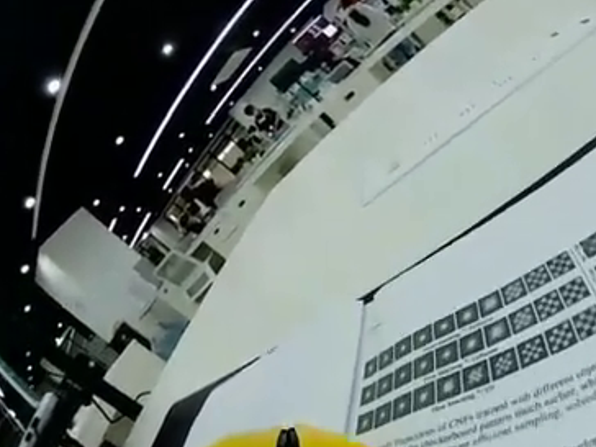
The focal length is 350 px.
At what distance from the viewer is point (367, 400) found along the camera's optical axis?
12.3 centimetres

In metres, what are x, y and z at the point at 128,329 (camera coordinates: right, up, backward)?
(-2.145, -1.288, -3.848)

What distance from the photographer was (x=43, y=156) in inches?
112.18

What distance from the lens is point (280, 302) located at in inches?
12.17

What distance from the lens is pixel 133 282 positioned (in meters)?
4.043

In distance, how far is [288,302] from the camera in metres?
0.291

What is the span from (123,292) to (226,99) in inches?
142.64

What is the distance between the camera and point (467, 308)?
4.57 inches

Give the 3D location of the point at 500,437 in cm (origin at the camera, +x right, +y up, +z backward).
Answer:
(5.6, -5.4, -6.8)

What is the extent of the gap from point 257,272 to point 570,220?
398 millimetres

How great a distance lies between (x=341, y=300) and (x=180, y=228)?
5.141 m

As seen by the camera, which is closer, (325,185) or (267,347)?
(267,347)

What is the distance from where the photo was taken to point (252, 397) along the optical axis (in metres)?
0.204

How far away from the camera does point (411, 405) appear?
0.103 m

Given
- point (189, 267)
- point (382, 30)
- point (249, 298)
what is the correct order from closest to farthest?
point (249, 298), point (189, 267), point (382, 30)

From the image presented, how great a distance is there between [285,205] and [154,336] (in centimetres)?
385.0

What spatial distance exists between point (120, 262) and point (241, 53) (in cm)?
407.2

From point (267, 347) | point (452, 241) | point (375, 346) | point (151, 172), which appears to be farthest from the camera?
point (151, 172)

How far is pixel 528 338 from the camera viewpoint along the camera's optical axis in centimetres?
8.5

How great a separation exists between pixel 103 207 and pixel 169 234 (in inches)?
48.57

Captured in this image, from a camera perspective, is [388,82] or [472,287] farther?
[388,82]

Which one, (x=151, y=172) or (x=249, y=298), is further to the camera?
(x=151, y=172)

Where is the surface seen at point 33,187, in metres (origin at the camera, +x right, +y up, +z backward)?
(-3.091, 0.570, -3.226)
